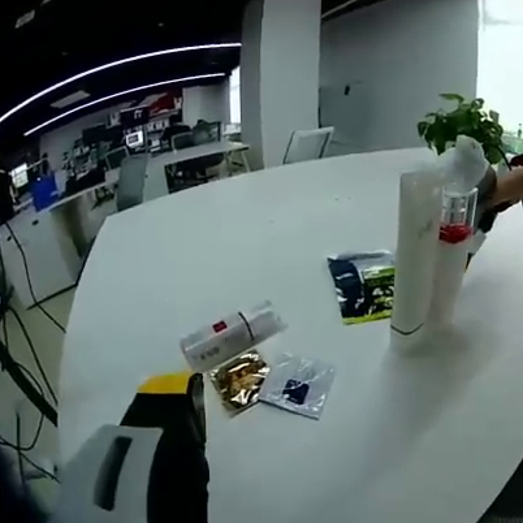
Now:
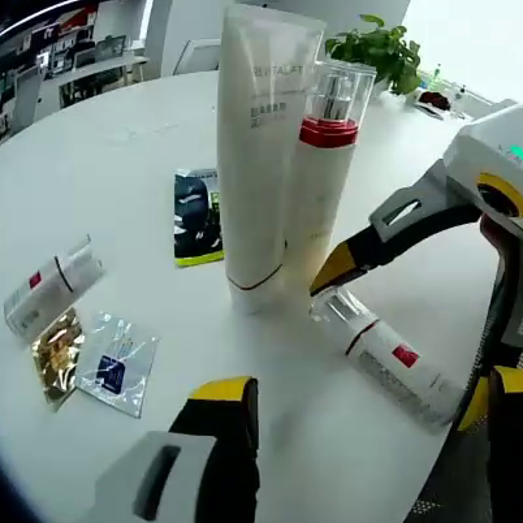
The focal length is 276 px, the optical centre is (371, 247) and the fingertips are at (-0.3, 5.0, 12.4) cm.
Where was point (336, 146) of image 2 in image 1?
[459, 241]
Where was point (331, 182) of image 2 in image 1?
[458, 264]
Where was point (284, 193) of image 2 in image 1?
[431, 275]
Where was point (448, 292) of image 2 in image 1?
out of view
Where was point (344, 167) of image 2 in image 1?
[465, 252]
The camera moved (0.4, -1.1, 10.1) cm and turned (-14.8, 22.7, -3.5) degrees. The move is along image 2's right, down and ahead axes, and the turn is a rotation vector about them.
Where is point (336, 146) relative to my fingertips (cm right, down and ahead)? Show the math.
Match in image 1: (459, 241)
Lens distortion: too large to triangulate
Depth ≈ 14.9 cm
Right of the camera ≈ -2.0 cm
Down from the camera ≈ -5.8 cm
Offset = (right, down, depth) − fingertips = (-2.0, -5.8, 14.9) − (-0.3, 5.0, 12.4) = (-1.7, -10.8, 2.5) cm
Between the fingers? no
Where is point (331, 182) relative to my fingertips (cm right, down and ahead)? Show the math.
Match in image 1: (458, 264)
Lens distortion: too large to triangulate
Depth ≈ 16.6 cm
Right of the camera = (x − centre x) × depth / focal length = (331 − 371) × 16.6 / 276 = -2.4 cm
Down from the camera = (y − centre y) × depth / focal length = (182 − 247) × 16.6 / 276 = -3.9 cm
Offset = (right, down, depth) − fingertips = (-2.4, -3.9, 16.6) − (-0.3, 5.0, 12.4) = (-2.1, -8.9, 4.2) cm
Between the fingers? no
